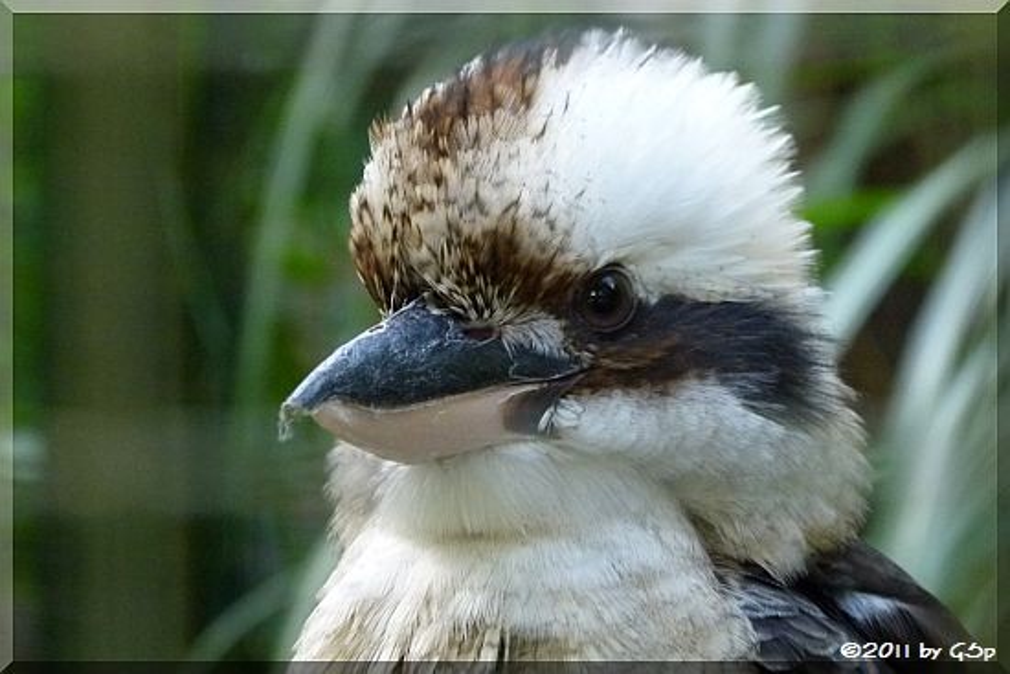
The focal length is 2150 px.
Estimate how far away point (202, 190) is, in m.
0.529
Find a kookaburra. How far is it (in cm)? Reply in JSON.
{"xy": [595, 384], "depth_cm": 40.6}
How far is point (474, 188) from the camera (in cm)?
40.3
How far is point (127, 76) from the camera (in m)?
0.519
